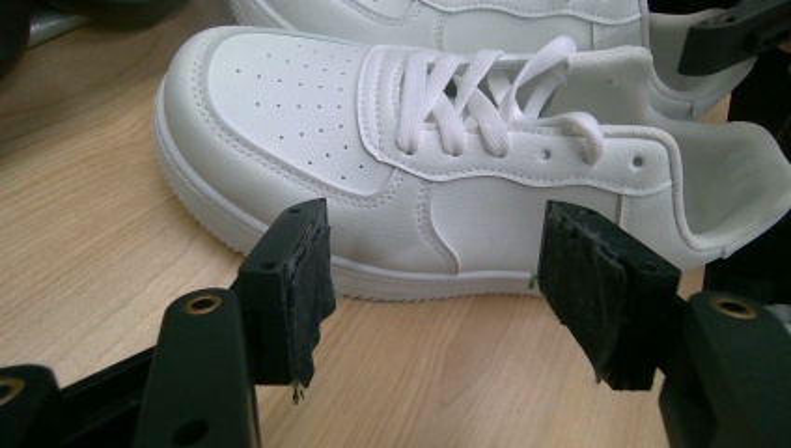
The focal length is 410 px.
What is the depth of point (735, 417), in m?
0.049
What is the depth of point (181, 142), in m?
0.143
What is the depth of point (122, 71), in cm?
19.0
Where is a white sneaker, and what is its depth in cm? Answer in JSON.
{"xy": [301, 116], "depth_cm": 14.5}
